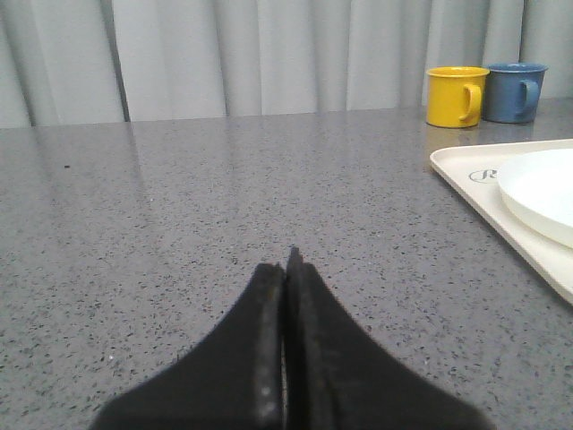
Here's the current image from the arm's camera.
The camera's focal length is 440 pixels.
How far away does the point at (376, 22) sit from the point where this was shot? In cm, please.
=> 65.0 cm.
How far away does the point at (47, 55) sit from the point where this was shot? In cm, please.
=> 65.3 cm.
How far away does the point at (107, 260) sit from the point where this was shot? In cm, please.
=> 31.0 cm.
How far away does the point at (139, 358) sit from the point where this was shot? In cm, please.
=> 21.9 cm.
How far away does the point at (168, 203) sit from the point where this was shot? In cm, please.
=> 39.6 cm.
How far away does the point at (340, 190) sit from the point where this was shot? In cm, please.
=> 40.3 cm.
